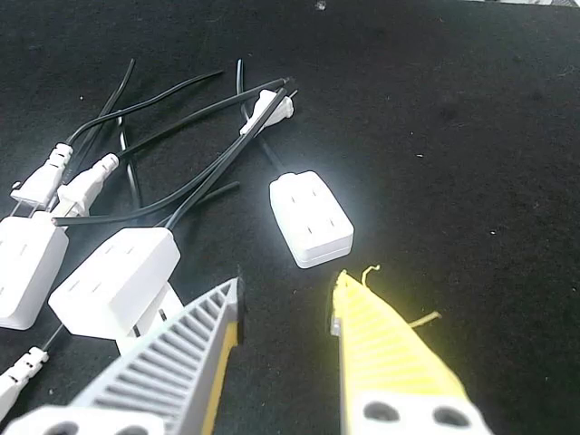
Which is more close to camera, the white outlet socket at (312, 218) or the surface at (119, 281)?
surface at (119, 281)
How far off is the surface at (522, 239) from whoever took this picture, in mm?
227
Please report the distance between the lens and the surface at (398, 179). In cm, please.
25.1
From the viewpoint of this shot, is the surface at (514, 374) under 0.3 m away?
yes
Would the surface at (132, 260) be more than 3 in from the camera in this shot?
yes
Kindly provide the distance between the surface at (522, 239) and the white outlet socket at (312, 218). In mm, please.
119
